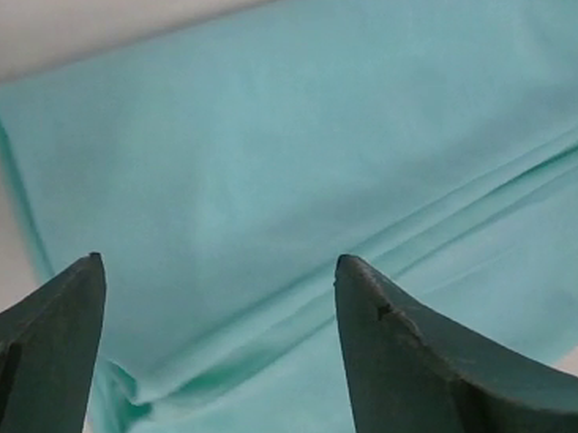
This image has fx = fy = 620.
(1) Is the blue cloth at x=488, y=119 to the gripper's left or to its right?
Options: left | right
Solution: right
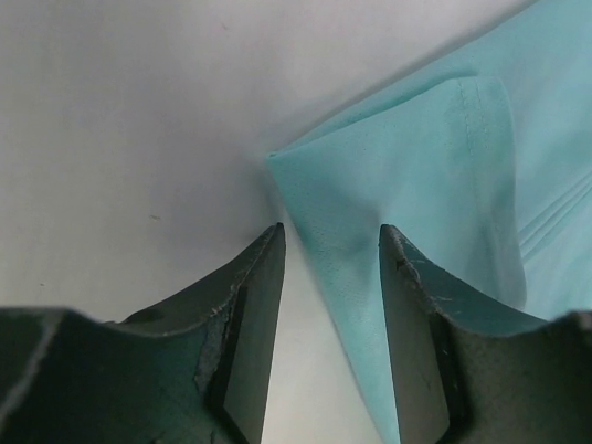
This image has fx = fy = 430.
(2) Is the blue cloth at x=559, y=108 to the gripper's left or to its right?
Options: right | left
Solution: right
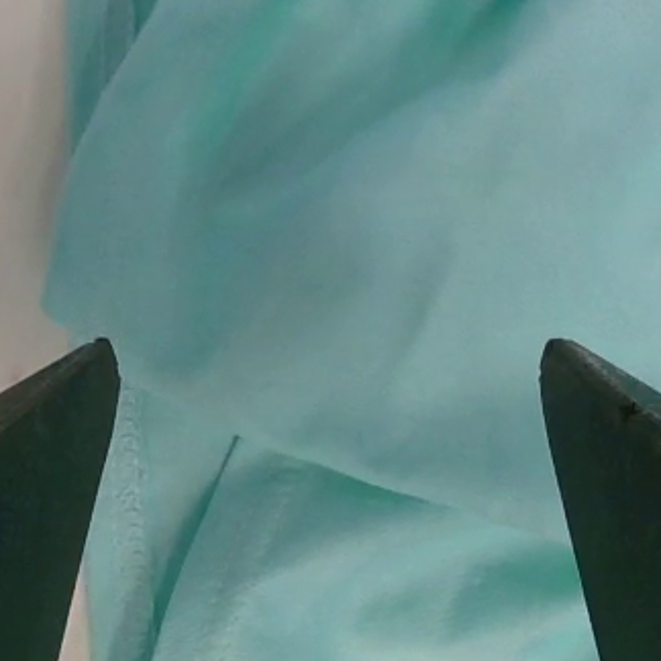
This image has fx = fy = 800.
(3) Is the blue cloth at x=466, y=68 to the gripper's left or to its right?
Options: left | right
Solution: right
